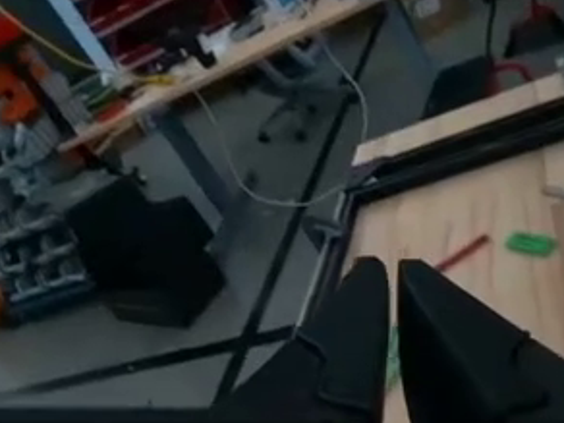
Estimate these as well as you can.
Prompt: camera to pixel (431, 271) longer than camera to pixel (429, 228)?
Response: no

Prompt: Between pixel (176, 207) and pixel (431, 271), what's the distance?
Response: ~2.48 m

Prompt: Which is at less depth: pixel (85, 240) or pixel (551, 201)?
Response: pixel (551, 201)

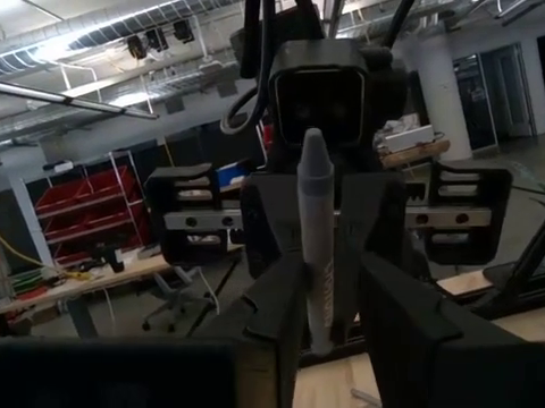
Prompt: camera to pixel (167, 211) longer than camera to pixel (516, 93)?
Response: no

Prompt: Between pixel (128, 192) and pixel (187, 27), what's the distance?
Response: ~2.01 m

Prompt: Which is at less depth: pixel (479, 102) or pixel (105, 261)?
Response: pixel (105, 261)

